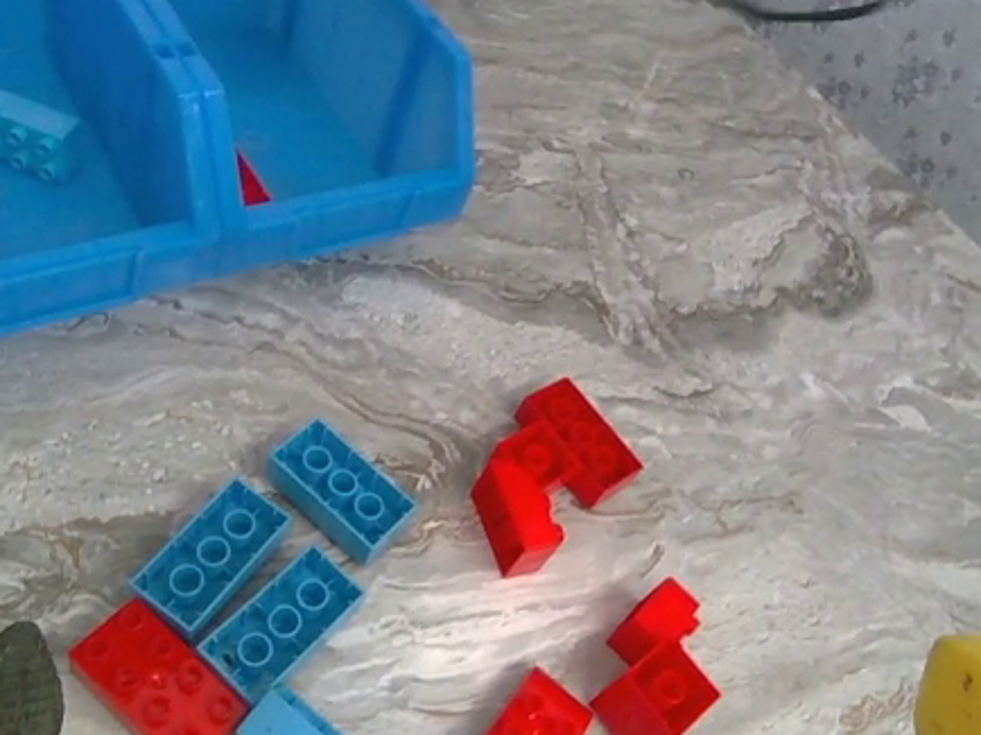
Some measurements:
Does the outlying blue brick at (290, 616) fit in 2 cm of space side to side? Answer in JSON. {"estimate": false}
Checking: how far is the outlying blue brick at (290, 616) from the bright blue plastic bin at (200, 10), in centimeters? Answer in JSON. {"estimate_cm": 41.5}
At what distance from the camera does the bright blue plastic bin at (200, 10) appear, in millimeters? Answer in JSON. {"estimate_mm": 583}
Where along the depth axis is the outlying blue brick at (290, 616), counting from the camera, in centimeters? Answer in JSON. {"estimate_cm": 35.8}
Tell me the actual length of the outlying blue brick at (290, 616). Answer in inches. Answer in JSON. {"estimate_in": 2.4}
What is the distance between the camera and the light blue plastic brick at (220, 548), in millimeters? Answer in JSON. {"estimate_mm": 367}
